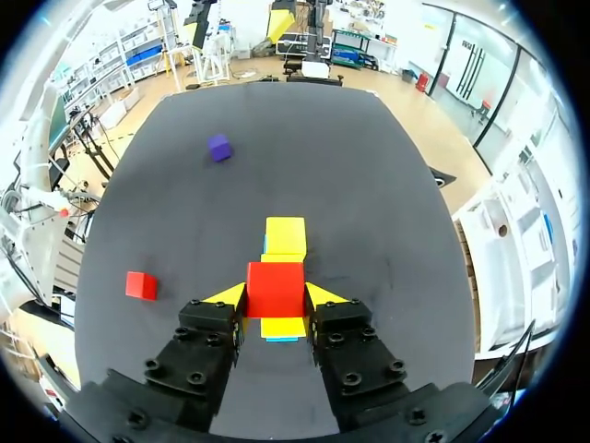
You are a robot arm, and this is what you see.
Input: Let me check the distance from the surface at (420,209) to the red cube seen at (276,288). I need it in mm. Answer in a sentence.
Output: distance from the surface at (420,209) to the red cube seen at (276,288) is roughly 298 mm
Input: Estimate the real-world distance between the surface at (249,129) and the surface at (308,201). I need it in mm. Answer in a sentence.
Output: The estimated distance from the surface at (308,201) to the surface at (249,129) is 194 mm.
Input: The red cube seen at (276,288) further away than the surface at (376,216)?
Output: no
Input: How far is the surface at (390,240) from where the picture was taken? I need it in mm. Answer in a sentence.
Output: The camera is separated from the surface at (390,240) by 243 mm.
